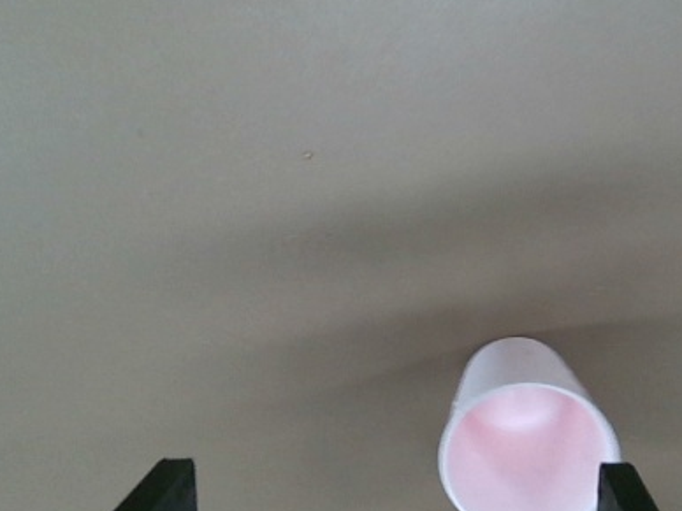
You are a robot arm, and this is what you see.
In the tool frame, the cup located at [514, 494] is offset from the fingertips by 44 mm right, 83 mm down and 154 mm forward.
